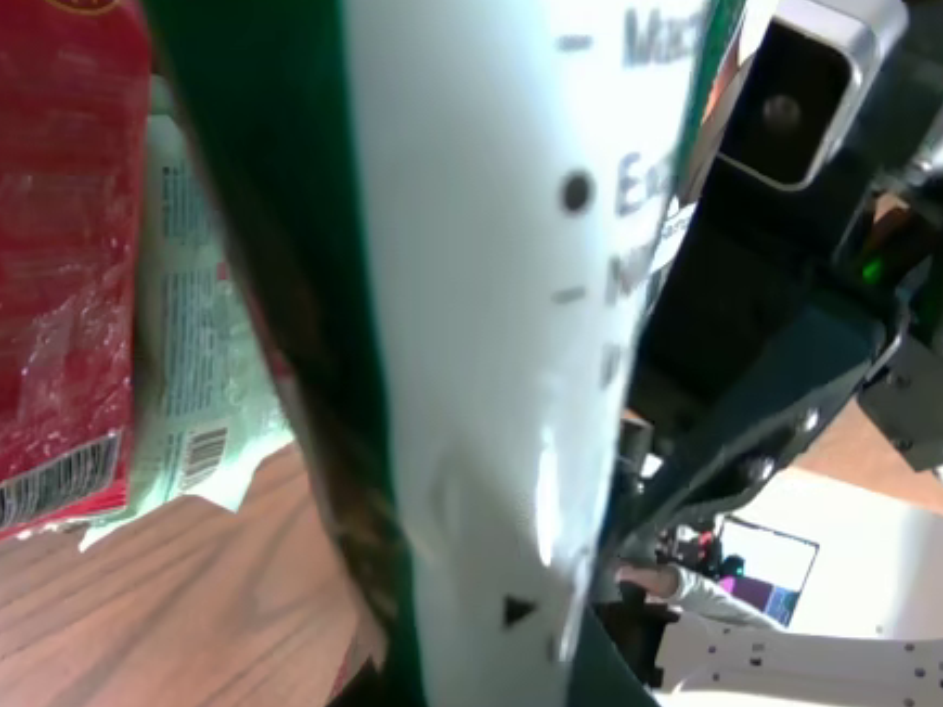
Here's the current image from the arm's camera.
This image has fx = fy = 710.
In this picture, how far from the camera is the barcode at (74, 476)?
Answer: Roughly 6.4 inches from the viewpoint.
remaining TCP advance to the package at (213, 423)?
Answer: About 3.8 inches along the axis.
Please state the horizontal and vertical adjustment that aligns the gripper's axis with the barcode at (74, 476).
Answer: Move 3.7 inches to the left and 1.2 inches down.
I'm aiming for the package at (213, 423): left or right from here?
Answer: Left, judging by the image.
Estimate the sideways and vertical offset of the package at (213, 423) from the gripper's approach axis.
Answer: The alignment correction needed for the package at (213, 423) in the gripper frame is 3.1 inches to the left and 1.7 inches down.
